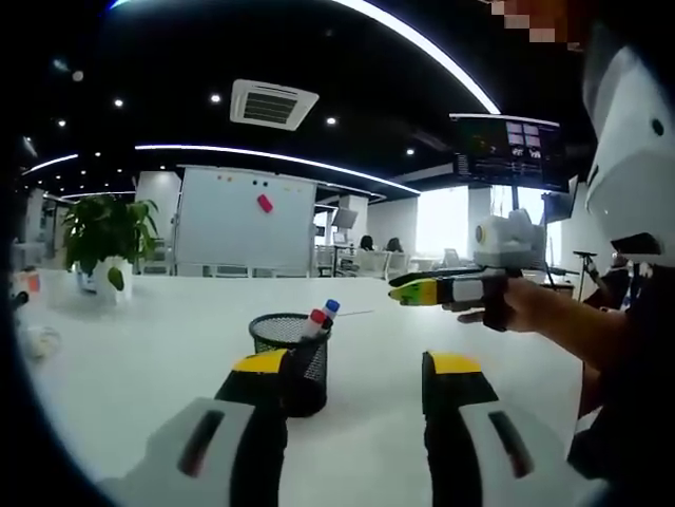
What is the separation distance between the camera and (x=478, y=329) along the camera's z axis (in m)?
0.49

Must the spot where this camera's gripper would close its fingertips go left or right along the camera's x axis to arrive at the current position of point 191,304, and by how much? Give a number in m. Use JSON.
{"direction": "left", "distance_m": 0.453}

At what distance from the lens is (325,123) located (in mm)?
2977

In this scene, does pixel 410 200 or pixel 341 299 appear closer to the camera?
pixel 341 299

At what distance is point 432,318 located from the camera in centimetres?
59.3

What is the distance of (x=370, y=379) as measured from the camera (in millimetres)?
288

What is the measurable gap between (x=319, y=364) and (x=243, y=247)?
1.23 metres

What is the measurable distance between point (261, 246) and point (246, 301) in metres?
0.76

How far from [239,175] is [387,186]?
4.98 metres

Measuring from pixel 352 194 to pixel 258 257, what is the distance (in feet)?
16.75

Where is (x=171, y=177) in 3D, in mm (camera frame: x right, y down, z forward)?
(-4216, -1847, 3682)

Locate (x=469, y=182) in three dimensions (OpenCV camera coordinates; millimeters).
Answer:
(544, -347, 892)

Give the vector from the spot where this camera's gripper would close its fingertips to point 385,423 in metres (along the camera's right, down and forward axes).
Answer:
(0.039, 0.131, 0.070)

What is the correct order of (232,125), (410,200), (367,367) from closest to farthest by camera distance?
(367,367) → (232,125) → (410,200)

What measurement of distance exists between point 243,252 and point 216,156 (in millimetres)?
3779

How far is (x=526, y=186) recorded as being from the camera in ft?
2.48

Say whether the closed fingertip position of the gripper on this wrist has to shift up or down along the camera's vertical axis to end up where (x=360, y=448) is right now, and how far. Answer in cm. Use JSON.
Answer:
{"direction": "down", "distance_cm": 13.1}

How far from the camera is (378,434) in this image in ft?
0.57

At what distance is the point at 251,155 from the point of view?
386.9cm

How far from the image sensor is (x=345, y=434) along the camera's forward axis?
0.17m

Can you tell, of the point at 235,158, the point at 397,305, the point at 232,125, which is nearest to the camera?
the point at 397,305

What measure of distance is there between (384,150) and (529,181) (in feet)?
11.97

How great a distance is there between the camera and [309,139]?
349.5 cm

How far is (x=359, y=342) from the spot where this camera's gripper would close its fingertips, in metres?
0.32

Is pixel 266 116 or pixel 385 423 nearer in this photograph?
pixel 385 423

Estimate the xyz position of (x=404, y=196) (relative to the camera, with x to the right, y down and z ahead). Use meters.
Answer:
(1.389, -1.608, 5.708)

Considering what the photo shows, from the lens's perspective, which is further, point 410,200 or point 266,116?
point 410,200
